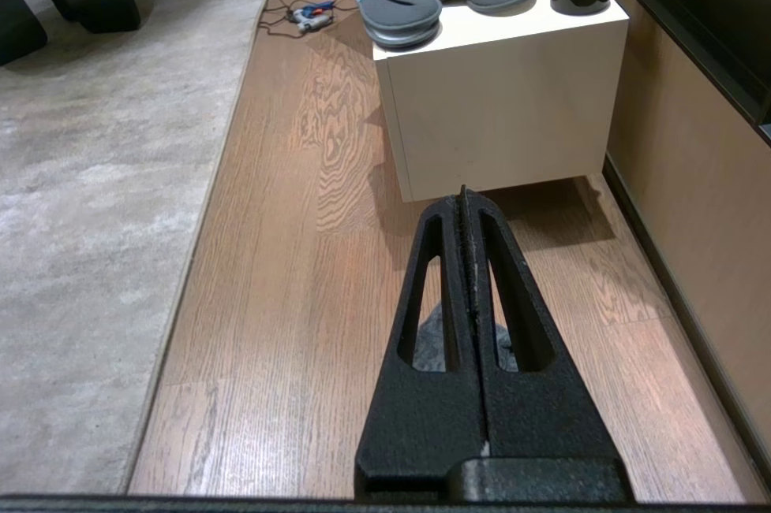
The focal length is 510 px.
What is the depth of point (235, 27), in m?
1.785
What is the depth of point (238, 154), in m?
1.286
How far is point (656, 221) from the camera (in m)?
0.861
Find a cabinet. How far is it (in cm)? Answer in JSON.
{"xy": [504, 103], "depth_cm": 81.1}
